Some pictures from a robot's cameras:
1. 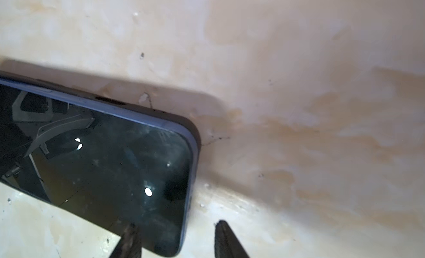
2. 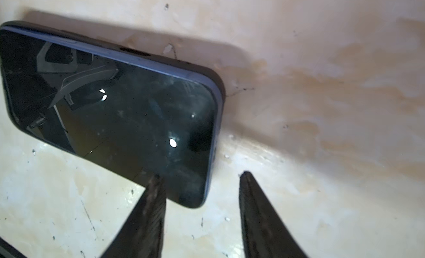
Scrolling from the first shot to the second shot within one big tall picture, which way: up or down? down
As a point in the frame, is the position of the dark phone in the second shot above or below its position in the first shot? above
